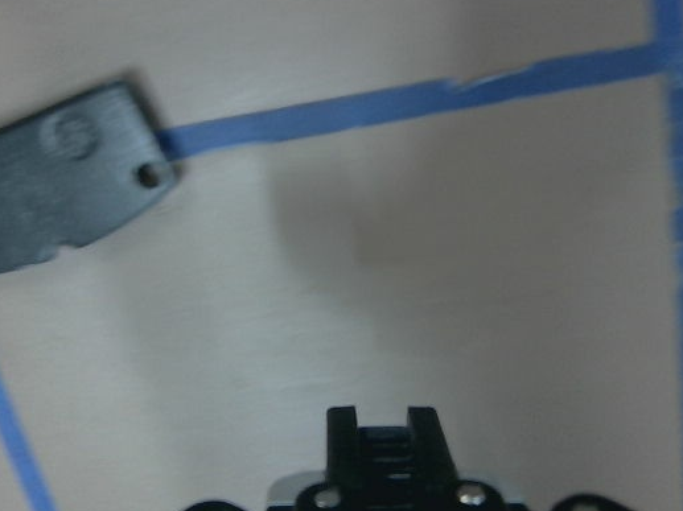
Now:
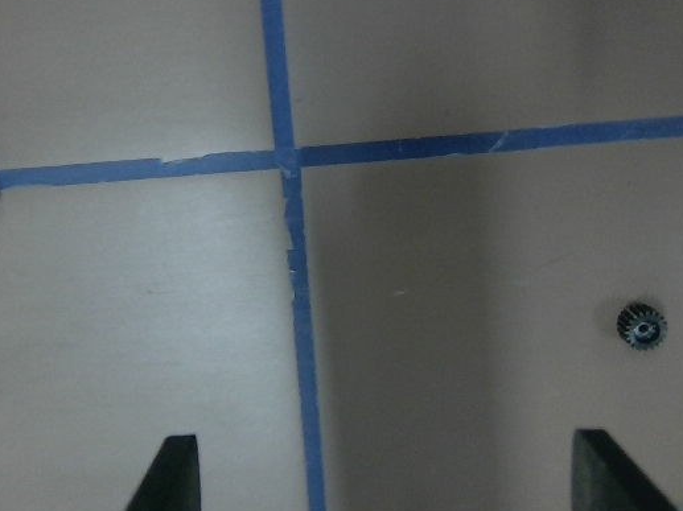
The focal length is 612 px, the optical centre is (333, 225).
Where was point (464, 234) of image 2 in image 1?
out of view
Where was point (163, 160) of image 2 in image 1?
[456, 81]
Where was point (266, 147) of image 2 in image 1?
[638, 40]
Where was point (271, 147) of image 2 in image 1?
[647, 39]
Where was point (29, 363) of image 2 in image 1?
[243, 422]
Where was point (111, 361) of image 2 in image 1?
[369, 408]
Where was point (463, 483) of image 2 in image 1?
out of view
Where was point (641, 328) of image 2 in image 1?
out of view
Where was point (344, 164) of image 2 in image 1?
out of view
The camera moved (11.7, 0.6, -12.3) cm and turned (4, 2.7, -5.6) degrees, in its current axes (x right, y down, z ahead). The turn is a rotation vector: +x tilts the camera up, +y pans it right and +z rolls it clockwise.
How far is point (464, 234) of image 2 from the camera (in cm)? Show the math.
Same point in image 1: out of view, so can't triangulate
Estimated depth ≈ 31.1 cm
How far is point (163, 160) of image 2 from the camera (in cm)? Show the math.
Same point in image 1: (456, 81)
Lens distortion: small
Without the rotation = (456, 81) rotated by (-4, -2.7, 5.6) degrees = (436, 137)
Shift in x = 436 − 163 = 273 px
Pixels from centre = 436 − 333 = 103 px
Depth = (focal length × move right − pixels from centre × move ahead) ÷ shift = (612 × 11.7 − 103 × (-12.3)) ÷ 273 = (7160.4 − (-1266.9)) ÷ 273 = 8427.3 ÷ 273 = 30.9 cm
